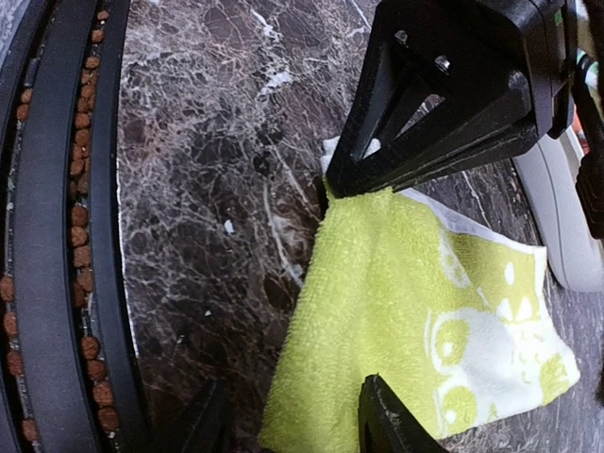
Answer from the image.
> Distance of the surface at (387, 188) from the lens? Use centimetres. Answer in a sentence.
It's roughly 11.7 cm from the lens.
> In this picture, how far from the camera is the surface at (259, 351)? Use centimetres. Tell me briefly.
Somewhere near 11.1 cm.
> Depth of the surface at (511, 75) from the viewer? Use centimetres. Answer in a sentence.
The depth is 6.6 cm.
